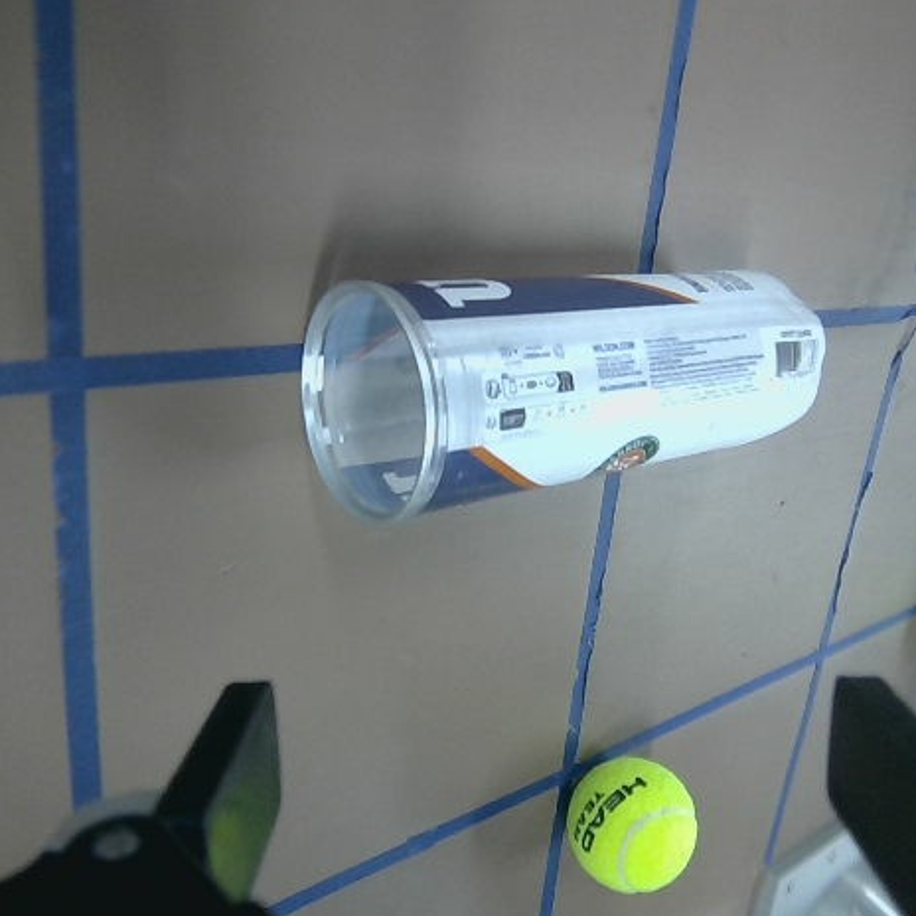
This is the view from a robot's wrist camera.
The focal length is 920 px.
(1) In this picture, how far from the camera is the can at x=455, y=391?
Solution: From where the picture was taken, the can at x=455, y=391 is about 26.5 cm away.
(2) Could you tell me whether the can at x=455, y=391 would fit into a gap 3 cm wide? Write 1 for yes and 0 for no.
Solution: 0
